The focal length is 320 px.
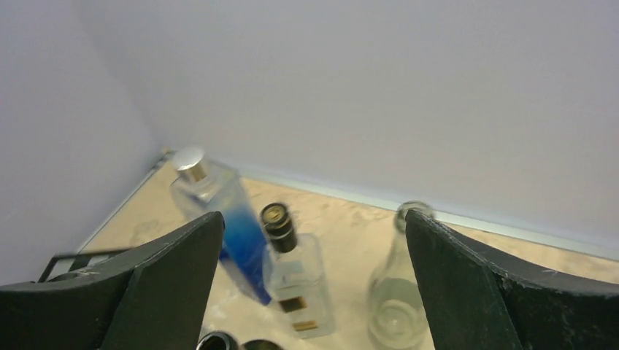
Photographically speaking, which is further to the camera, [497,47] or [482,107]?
[482,107]

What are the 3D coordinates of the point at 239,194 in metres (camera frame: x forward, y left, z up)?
(0.370, 0.089, -0.017)

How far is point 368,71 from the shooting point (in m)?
0.469

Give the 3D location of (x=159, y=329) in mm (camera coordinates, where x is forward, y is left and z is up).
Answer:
(88, 44, -42)

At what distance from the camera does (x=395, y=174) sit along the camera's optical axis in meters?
0.598

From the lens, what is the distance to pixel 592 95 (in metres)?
0.378

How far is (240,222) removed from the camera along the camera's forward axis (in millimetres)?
390

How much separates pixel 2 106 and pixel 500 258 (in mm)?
744

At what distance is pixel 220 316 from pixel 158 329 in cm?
48.3

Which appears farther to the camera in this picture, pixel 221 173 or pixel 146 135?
pixel 146 135

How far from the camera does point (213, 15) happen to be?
502mm

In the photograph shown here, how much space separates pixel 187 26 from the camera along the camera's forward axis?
536mm

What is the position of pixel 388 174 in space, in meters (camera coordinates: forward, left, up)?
(0.603, -0.139, 0.009)

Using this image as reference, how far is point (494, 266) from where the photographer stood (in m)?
0.079

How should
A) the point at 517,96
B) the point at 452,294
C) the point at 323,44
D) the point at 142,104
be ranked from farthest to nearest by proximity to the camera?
the point at 142,104 > the point at 323,44 > the point at 517,96 > the point at 452,294

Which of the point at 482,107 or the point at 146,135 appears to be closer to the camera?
the point at 482,107

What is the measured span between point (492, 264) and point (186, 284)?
0.091m

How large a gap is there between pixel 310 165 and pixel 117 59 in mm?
466

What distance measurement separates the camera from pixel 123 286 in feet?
0.243

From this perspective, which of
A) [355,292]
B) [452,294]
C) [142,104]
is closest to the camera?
[452,294]

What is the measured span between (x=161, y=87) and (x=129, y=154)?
0.210 metres

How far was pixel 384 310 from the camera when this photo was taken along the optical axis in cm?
48.1

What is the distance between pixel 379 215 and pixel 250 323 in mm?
301
